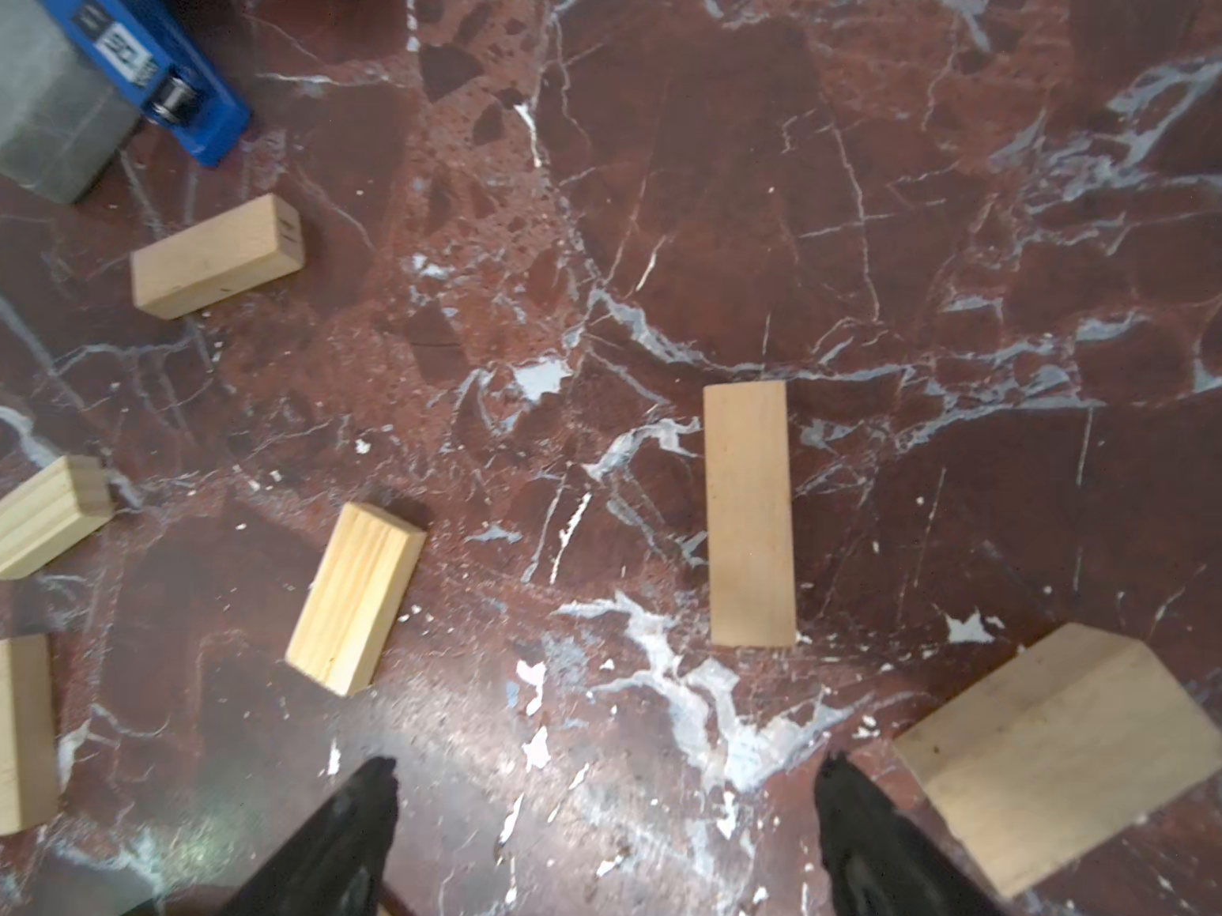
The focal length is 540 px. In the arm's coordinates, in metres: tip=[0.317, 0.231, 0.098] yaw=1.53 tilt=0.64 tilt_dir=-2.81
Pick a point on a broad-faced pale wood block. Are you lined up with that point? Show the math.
Broad-faced pale wood block: pixel (748, 491)
Spot straight below the gripper: (663, 670)
Offset right in the picture ≈ 0.030 m
Offset up in the picture ≈ 0.054 m
Picture right, in the arm's axes = (cos(yaw), sin(yaw)) = (cos(1.53), sin(1.53)) = (0.041, 0.999)
Picture up, in the arm's axes = (-sin(yaw), cos(yaw)) = (-0.999, 0.041)
Move = offset right × picture right + offset up × picture up = 0.030 × (0.041, 0.999) + 0.054 × (-0.999, 0.041) = (-0.053, 0.032) m
Target = tip + move = (0.317, 0.231) + (-0.053, 0.032) = (0.264, 0.263) m
Distance to move = √((-0.053)² + 0.032²) = 0.062 m
Lined up (within 0.02 m)? 0.062 ≥ 0.02, so no
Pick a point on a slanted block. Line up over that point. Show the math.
Slanted block: pixel (58, 505)
Spot straight below the gripper: (663, 670)
Offset right in the picture ≈ -0.260 m
Offset up in the picture ≈ 0.058 m
Picture right, in the arm's axes = (cos(yaw), sin(yaw)) = (cos(1.53), sin(1.53)) = (0.041, 0.999)
Picture up, in the arm's axes = (-sin(yaw), cos(yaw)) = (-0.999, 0.041)
Move = offset right × picture right + offset up × picture up = -0.260 × (0.041, 0.999) + 0.058 × (-0.999, 0.041) = (-0.069, -0.257) m
Target = tip + move = (0.317, 0.231) + (-0.069, -0.257) = (0.248, -0.026) m
Distance to move = √((-0.069)² + (-0.257)²) = 0.266 m
Already lined up (within 0.02 m)? 0.266 ≥ 0.02, so no
